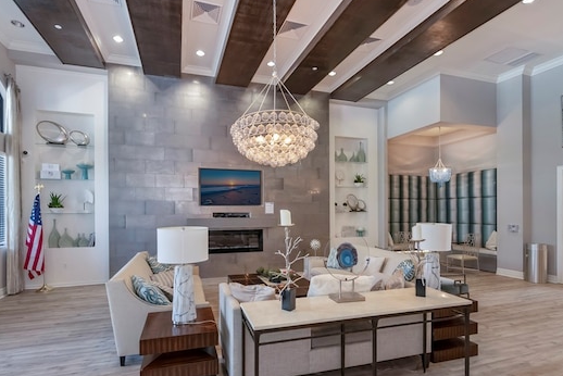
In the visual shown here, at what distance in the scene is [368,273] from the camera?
4405 millimetres

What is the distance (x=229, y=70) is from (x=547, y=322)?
6.11 meters

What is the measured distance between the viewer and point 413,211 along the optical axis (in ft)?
27.9

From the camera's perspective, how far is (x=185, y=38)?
15.8ft

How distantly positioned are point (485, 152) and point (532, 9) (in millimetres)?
4222

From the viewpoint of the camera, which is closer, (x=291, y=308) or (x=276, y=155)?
(x=291, y=308)

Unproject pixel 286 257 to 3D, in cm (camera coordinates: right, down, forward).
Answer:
(3, 59, 240)

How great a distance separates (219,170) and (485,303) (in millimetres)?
5173

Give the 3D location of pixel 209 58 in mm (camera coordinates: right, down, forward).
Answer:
(-1406, -2462, 5486)

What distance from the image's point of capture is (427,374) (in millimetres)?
2653

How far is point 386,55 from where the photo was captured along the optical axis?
5.14 meters

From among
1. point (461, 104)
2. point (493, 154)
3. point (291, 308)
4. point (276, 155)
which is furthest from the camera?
point (493, 154)

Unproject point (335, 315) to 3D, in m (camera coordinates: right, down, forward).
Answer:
(0.37, 0.92, 2.04)

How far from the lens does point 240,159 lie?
6.15m

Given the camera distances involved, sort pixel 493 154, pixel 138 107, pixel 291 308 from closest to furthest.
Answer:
pixel 291 308, pixel 138 107, pixel 493 154

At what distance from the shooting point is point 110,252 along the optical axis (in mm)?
5187

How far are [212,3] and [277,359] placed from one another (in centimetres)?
439

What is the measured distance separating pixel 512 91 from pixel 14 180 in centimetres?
992

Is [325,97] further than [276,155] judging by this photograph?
Yes

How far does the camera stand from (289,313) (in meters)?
2.05

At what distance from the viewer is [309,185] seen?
6.67m

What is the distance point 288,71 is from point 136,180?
367cm

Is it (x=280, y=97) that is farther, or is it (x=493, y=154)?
(x=493, y=154)
